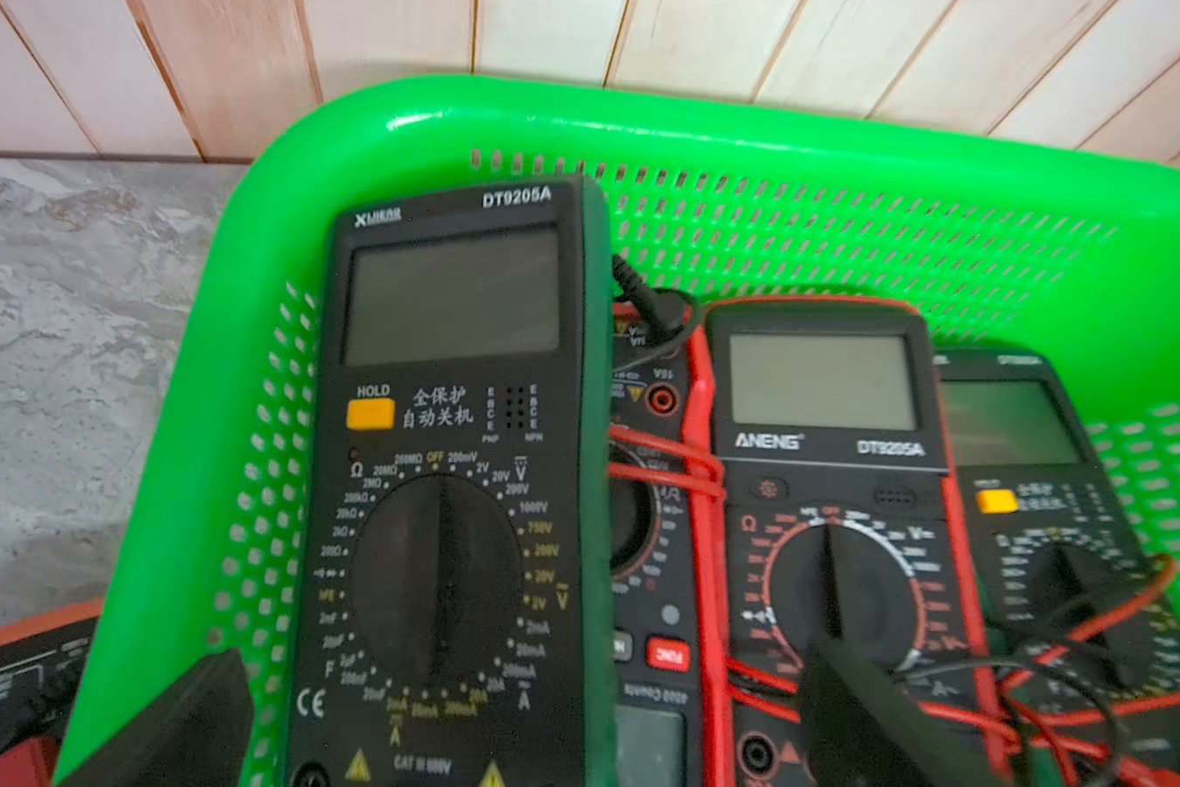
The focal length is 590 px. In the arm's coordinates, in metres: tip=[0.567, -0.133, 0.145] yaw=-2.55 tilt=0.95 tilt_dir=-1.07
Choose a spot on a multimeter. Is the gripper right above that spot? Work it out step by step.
Multimeter: pixel (454, 471)
Going straight down, the gripper lands at: (505, 667)
Error right in the picture ≈ -0.013 m
Error up in the picture ≈ 0.040 m
Picture right, in the arm's axes = (cos(yaw), sin(yaw)) = (cos(-2.55), sin(-2.55)) = (-0.830, -0.558)
Picture up, in the arm's axes = (-sin(yaw), cos(yaw)) = (0.558, -0.830)
Move = error right · picture right + error up · picture up = -0.013 · (-0.830, -0.558) + 0.040 · (0.558, -0.830) = (0.033, -0.026) m
Goal = tip + move = (0.567, -0.133) + (0.033, -0.026) = (0.600, -0.159) m
Distance to move = √(0.033² + (-0.026)²) = 0.042 m
Lined up (within 0.02 m)? 0.042 ≥ 0.02, so no
